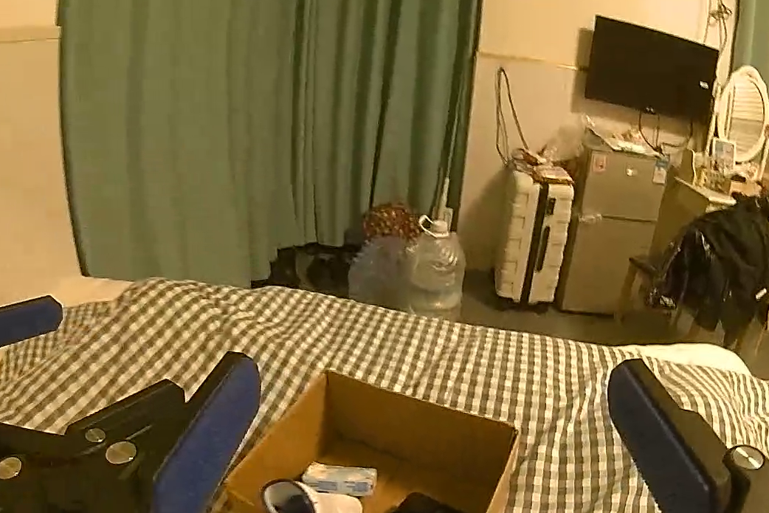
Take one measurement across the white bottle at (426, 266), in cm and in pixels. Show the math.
Actual size ≈ 23.9 cm
Edge pixels: (405, 264), (463, 270)
Size in pixels = √((463 − 405)² + (270 − 264)²) = 58 px
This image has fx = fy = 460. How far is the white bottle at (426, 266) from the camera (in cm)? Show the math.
Distance = focal length × actual size / size in pixels = 460 × 23.9 / 58 = 189.6 cm
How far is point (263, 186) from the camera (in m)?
2.03
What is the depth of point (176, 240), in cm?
130.0
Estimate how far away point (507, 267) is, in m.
2.04
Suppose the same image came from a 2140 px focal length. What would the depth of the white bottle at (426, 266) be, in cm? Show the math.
Distance = focal length × actual size / size in pixels = 2140 × 23.9 / 58 = 881.8 cm
